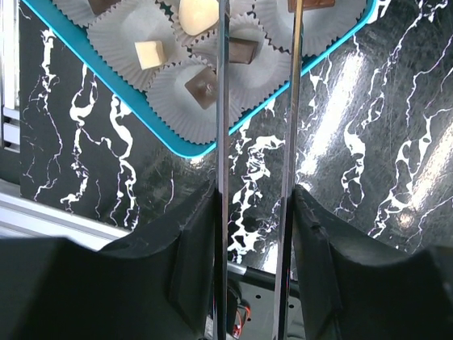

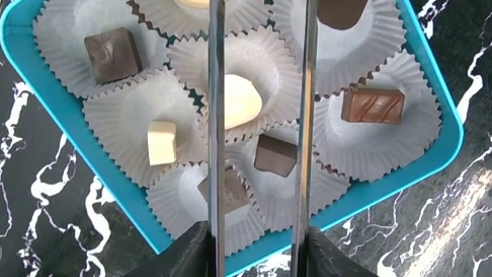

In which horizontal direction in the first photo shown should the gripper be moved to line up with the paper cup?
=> left
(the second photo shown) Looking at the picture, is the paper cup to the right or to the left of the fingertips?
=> right
